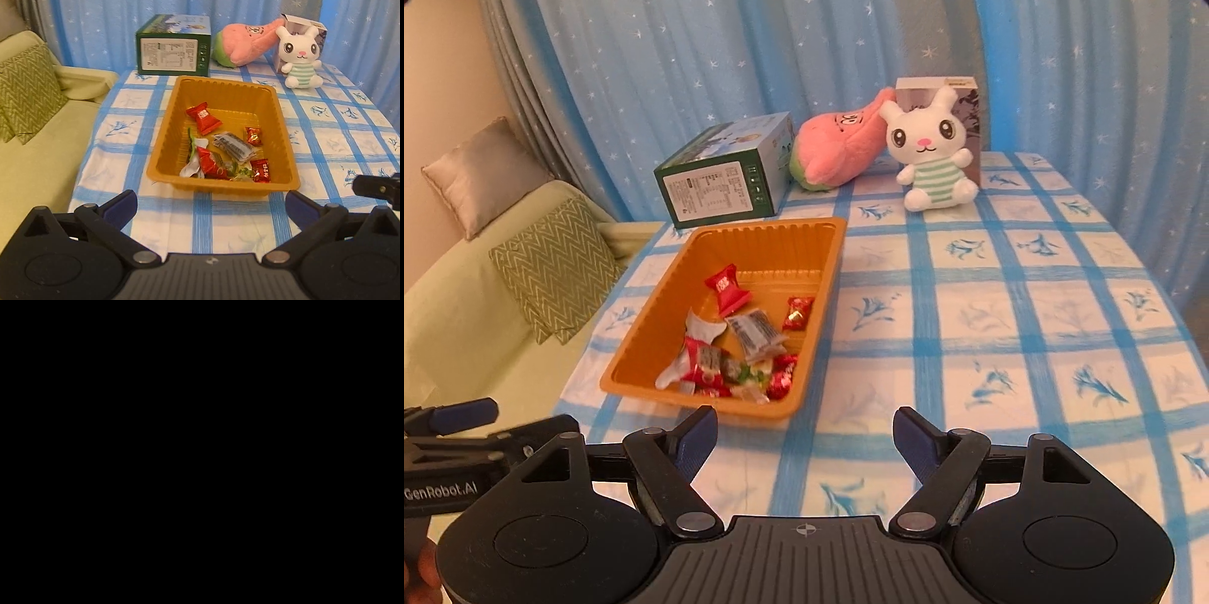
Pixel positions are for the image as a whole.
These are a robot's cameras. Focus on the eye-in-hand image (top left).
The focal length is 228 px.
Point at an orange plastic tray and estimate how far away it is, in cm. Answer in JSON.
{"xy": [186, 87], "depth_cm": 48.1}
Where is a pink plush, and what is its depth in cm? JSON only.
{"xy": [248, 42], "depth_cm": 62.9}
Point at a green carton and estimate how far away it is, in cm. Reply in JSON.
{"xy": [174, 46], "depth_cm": 56.3}
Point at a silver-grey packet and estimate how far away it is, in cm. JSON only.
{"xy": [233, 146], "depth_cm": 39.1}
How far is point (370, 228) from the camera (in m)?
0.07
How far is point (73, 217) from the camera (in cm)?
8.1
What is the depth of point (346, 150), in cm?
45.5
